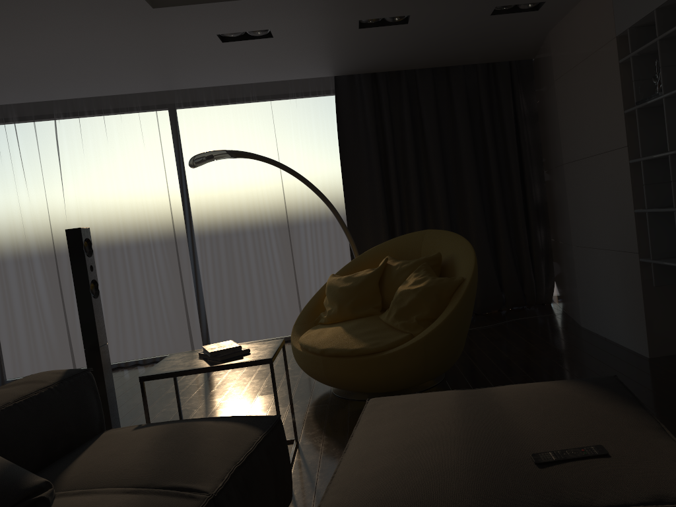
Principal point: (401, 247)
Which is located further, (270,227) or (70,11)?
(270,227)

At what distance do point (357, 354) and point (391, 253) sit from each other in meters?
1.20

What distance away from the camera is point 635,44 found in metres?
3.55

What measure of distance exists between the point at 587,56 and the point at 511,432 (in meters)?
3.23

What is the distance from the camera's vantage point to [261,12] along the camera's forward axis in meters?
3.63

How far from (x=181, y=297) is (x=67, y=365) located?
1.23 metres

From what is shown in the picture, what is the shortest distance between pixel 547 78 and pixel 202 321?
4.01 meters

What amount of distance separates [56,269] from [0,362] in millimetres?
1002

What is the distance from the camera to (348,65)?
509 centimetres

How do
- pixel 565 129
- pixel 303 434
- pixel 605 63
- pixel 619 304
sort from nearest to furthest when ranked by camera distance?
pixel 303 434 < pixel 605 63 < pixel 619 304 < pixel 565 129

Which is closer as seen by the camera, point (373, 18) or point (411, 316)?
point (411, 316)

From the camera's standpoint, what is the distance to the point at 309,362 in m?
3.79

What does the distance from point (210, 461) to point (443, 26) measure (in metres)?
3.51

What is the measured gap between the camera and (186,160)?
222 inches

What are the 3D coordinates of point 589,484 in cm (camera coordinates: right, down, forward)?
(47, 60, 147)

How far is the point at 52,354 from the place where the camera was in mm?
5518

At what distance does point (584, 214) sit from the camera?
181 inches

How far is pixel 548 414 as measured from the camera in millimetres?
1879

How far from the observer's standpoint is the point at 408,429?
193 cm

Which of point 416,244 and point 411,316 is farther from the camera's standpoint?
point 416,244

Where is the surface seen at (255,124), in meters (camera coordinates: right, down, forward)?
(-1.46, -1.23, 5.79)

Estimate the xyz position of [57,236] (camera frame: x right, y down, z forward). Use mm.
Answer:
(-3261, -111, 5503)

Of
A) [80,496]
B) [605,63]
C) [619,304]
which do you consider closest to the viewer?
[80,496]
